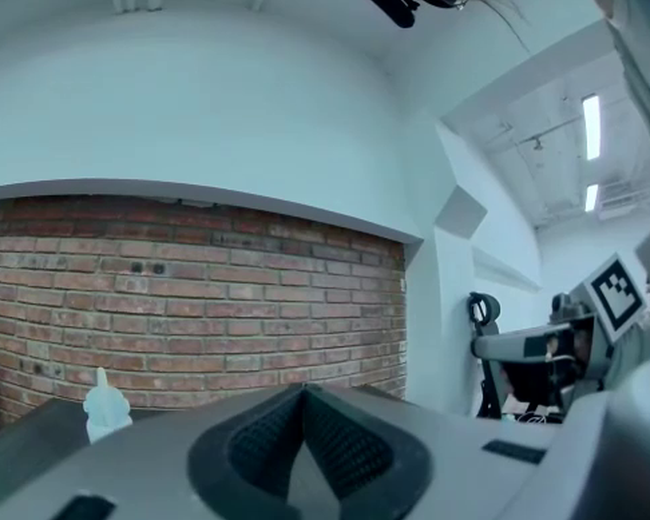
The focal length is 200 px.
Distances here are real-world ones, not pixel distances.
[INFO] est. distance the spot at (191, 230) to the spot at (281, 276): 335 millimeters
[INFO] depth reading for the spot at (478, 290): 1393 millimeters
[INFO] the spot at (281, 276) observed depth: 685 millimeters
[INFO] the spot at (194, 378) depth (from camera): 461 millimeters
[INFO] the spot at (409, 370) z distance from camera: 869 millimeters
